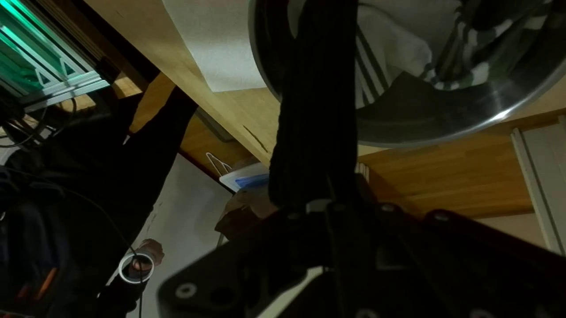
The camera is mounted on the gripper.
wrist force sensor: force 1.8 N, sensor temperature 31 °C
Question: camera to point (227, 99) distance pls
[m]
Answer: 0.534 meters

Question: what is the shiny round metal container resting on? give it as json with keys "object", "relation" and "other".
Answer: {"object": "metal bowl", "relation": "on", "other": "wooden surface"}

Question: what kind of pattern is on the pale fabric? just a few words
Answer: dark stripes on white

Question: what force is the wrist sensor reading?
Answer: 1.8 N

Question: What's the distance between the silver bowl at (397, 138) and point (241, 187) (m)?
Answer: 1.946 meters

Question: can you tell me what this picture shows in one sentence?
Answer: a dark gripper reaches over a light wooden surface with a shiny metal bowl holding some cloth, with a cluttered, dim room around it.

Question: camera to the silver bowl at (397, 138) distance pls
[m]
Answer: 0.360 meters

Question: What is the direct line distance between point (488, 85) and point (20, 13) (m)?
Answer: 0.655 meters

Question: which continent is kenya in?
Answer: kenya is in africa.

